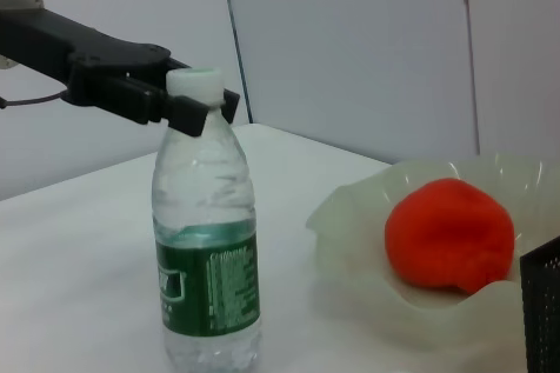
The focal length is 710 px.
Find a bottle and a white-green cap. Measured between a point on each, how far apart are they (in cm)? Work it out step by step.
Bottle: at (204, 199), depth: about 39.6 cm
White-green cap: at (201, 85), depth: about 39.4 cm
Gap across the image: about 6.3 cm
Depth gap = 39.6 - 39.4 = 0.2 cm
Distance = sqrt(gap across the image^2 + depth gap^2) = sqrt(6.3^2 + 0.2^2) = 6.3 cm
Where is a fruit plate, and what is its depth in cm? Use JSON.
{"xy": [550, 199], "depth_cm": 51.6}
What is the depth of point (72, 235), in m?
0.698
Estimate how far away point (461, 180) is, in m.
0.502
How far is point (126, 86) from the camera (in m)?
0.390
